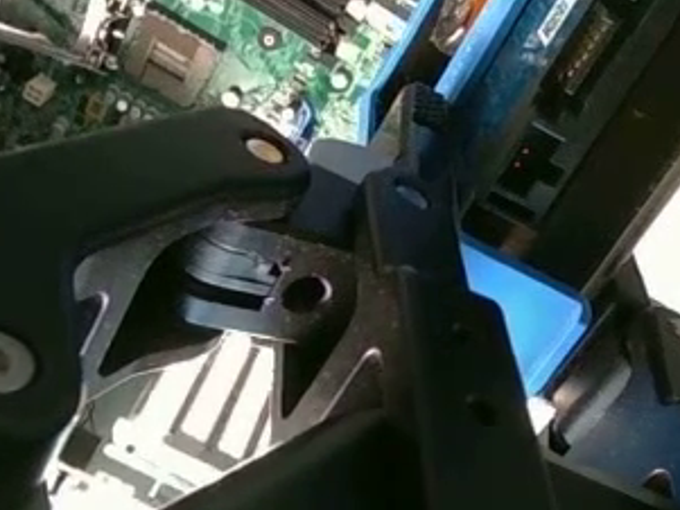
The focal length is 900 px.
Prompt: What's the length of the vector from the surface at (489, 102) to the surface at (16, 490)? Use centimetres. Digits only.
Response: 9.4

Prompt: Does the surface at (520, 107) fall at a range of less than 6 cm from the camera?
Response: no

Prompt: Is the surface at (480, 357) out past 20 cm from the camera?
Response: no

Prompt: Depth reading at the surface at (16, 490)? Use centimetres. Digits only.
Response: 6.9

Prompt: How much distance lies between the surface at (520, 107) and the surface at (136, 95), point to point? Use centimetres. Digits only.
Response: 38.0

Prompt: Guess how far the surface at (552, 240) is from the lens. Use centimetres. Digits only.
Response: 12.9

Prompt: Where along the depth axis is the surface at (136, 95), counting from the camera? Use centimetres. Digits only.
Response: 47.8

